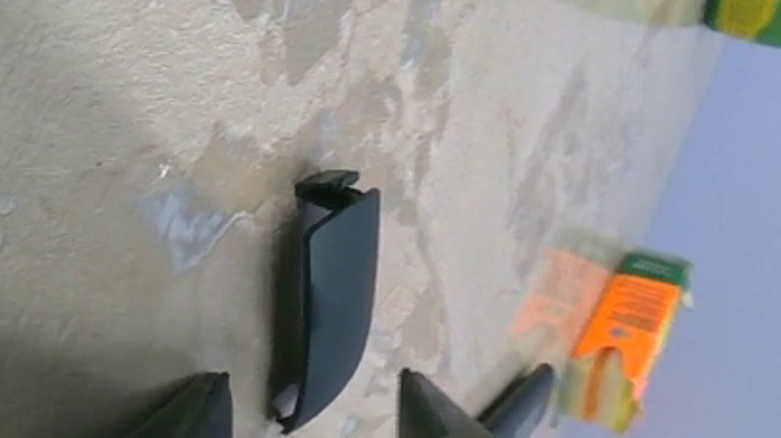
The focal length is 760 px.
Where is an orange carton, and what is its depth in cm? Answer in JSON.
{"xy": [619, 344], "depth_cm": 52.3}
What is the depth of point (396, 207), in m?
0.196
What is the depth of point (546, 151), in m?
0.299
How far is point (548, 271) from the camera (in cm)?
37.5
